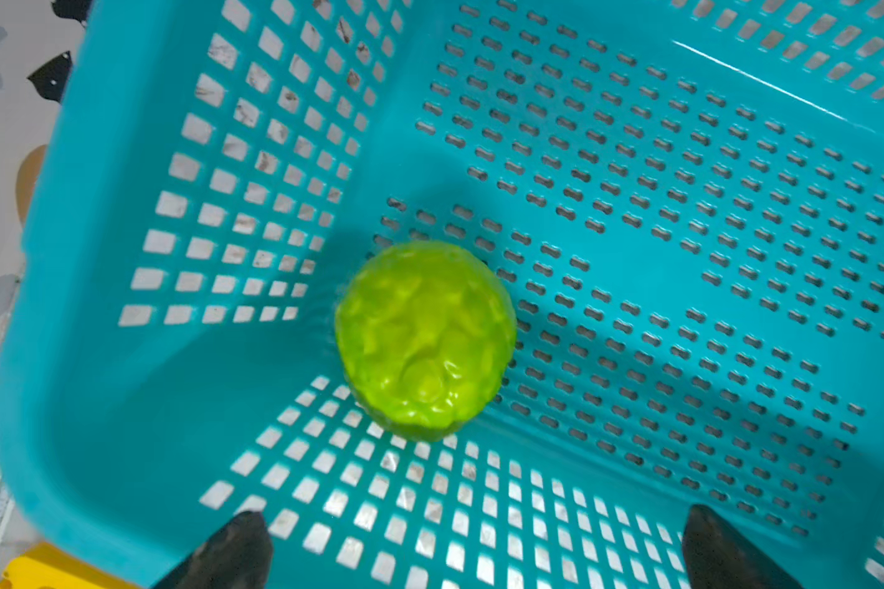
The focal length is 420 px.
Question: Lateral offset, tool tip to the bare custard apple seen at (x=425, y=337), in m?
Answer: 0.017 m left

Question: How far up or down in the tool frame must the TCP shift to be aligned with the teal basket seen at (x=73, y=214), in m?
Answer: 0.059 m up

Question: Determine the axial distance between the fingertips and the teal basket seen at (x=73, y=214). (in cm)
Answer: Approx. 3.5 cm

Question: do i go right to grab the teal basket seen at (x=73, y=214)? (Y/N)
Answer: N

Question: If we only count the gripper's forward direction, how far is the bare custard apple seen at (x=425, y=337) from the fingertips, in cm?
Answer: Approx. 5.6 cm

